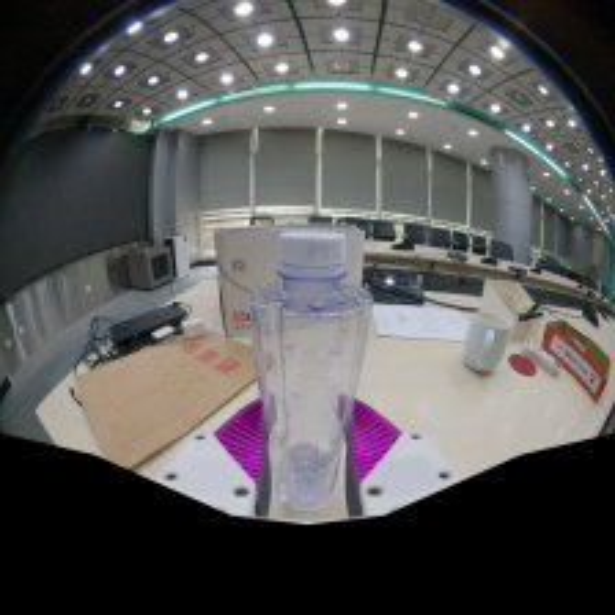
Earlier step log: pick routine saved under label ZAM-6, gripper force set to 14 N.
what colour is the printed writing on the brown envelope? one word Red
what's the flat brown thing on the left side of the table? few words A brown paper document envelope
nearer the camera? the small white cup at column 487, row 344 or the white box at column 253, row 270 The small white cup.
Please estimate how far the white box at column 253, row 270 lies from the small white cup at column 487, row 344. 46 cm.
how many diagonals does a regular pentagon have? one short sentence A regular pentagon has five diagonals.
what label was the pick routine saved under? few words Label ZAM-6
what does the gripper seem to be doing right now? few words Gripping a clear plastic bottle
